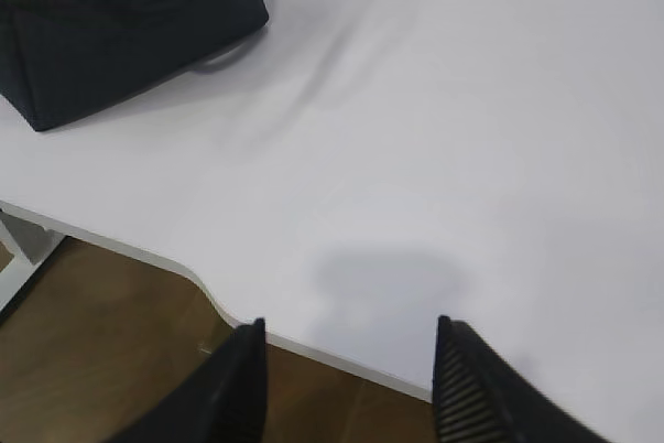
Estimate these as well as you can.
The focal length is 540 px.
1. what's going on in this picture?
a gripper with two dark fingers is over the edge of a mostly empty white table, with a black fabric-looking item in the top left corner and a brown floor below.
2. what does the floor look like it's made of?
it looks like wood or a wood-style laminate.
3. How much space is there between your fingertips and the bag at pixel (110, 44) in centimeters? A rough figure will do.
Roughly 38 cm.
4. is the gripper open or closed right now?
it's open, with a clear gap between the two fingers.
